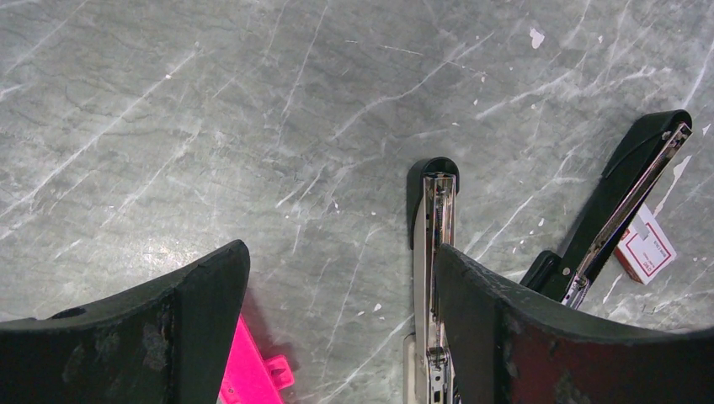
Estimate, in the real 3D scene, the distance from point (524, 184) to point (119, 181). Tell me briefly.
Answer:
About 27.4 cm, straight-line.
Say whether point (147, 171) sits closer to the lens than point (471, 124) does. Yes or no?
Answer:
yes
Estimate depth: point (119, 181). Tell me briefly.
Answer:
21.5 cm from the camera.
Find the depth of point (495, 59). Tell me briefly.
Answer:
It's about 24.8 cm away.
